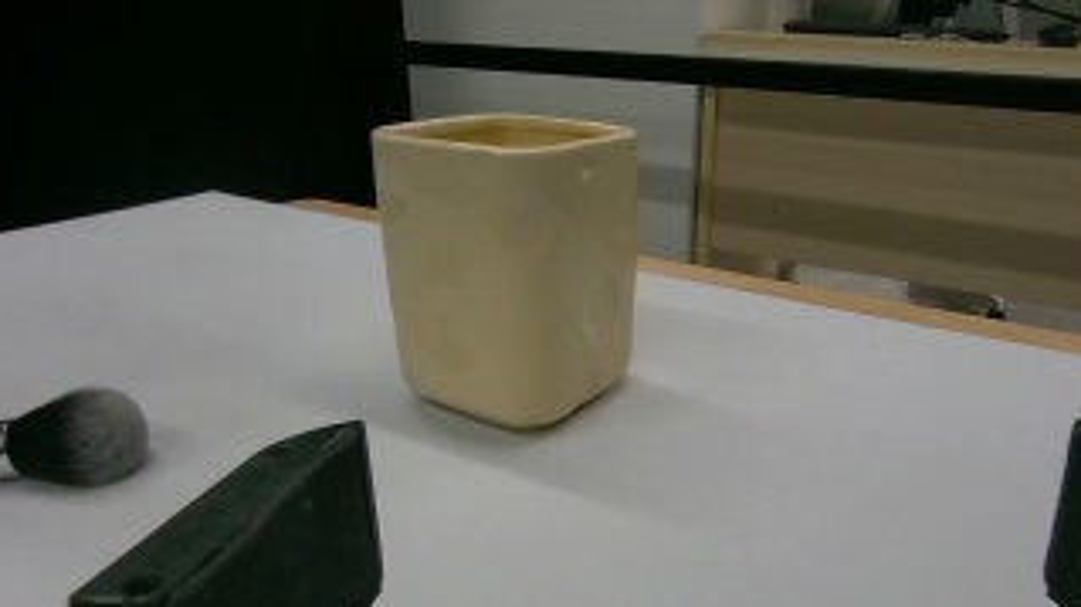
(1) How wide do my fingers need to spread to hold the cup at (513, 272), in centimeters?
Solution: 9.7 cm
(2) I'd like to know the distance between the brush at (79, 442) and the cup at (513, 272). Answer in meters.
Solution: 0.156 m
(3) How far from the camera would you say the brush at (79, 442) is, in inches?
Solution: 9.7 in
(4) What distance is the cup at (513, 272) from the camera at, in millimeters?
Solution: 255 mm
